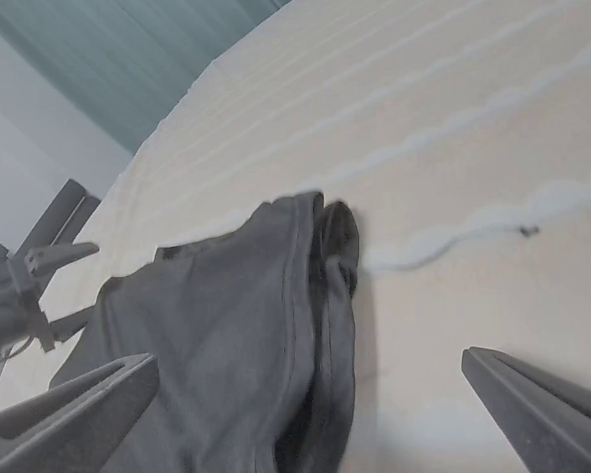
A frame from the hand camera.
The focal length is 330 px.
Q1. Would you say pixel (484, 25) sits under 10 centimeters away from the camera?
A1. Nope.

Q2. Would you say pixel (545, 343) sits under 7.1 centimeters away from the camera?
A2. Nope.

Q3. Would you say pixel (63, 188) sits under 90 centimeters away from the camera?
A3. Nope.

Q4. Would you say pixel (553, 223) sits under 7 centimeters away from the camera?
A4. Nope.

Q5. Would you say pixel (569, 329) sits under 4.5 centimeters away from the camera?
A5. Nope.

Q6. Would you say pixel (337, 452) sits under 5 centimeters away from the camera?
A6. Nope.

